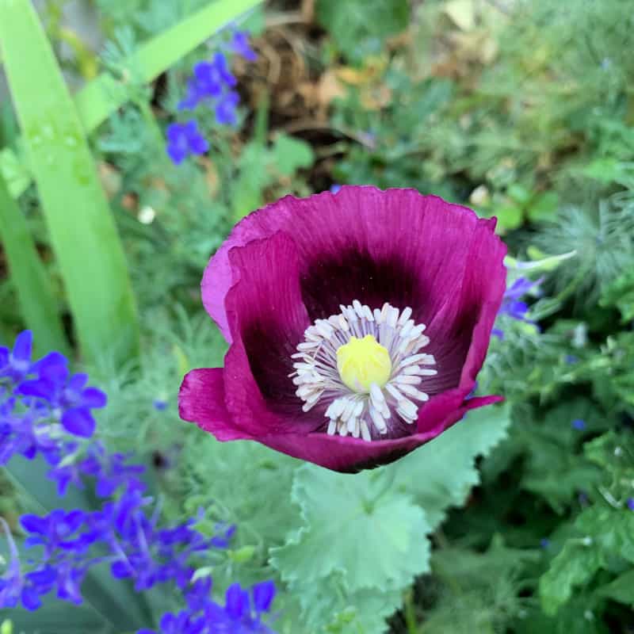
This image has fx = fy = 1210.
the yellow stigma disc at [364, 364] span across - 15 mm.
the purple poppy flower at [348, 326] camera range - 373 mm.
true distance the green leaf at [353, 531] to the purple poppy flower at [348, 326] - 71 mm.
